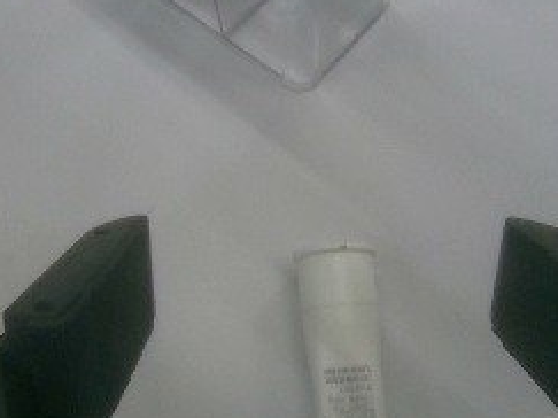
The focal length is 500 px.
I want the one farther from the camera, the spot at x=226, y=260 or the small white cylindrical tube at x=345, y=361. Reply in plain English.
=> Seen from the camera, of the spot at x=226, y=260 and the small white cylindrical tube at x=345, y=361 the further one is the spot at x=226, y=260.
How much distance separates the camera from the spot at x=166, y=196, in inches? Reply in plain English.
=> Along the camera's viewing axis, the spot at x=166, y=196 is 7.3 in out.
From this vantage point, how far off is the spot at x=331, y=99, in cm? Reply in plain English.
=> The distance between the lens and the spot at x=331, y=99 is 19.6 cm.
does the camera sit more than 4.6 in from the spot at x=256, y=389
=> Yes
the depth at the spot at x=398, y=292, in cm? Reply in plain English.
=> Measured from the camera, the spot at x=398, y=292 is 17.0 cm away.
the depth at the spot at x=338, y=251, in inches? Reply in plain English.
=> The range from the camera to the spot at x=338, y=251 is 5.9 in.
